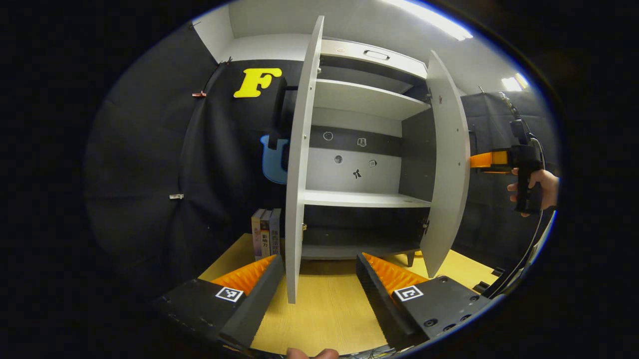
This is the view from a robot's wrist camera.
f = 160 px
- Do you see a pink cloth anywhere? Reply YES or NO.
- NO.
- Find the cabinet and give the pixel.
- [367, 99]
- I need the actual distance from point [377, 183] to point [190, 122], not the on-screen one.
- 114.7 cm.
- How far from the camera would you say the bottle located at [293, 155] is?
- I can't answer that: there isn't a bottle in the photo.
